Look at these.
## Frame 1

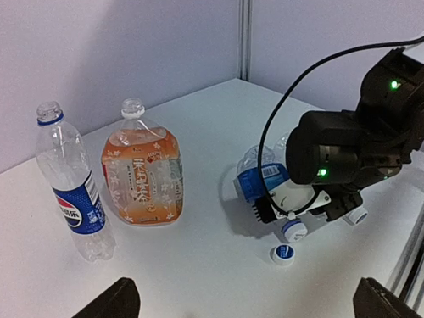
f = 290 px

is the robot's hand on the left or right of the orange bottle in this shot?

Right.

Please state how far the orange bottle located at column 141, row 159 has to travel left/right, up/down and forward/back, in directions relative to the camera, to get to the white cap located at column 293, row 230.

Right 20.8cm, down 10.2cm and forward 2.9cm.

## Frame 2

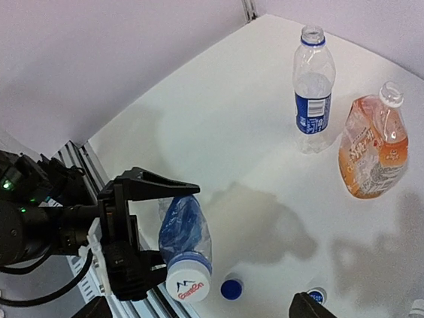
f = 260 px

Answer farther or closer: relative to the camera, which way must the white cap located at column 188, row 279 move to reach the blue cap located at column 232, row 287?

Farther.

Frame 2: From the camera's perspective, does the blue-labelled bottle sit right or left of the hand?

Left.

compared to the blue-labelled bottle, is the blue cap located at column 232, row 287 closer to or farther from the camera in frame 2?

Farther.

